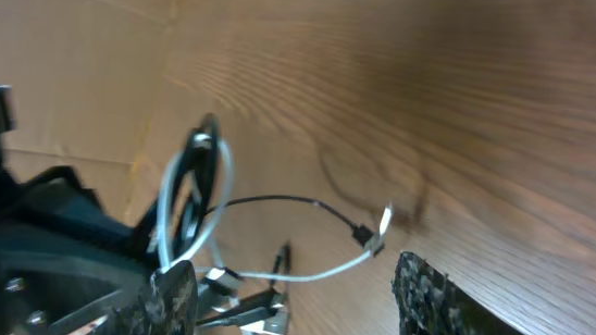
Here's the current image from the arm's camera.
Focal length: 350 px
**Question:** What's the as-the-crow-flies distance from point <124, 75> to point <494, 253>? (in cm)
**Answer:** 88.8 centimeters

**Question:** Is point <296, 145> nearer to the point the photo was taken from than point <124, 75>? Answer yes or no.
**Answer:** Yes

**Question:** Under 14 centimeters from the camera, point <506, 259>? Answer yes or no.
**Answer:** No

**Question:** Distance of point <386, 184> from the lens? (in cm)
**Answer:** 31.7 centimeters

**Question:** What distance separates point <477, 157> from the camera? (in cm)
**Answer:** 25.9 centimeters

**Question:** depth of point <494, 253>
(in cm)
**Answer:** 24.2 centimeters

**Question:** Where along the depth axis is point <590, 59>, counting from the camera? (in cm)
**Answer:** 21.5 centimeters

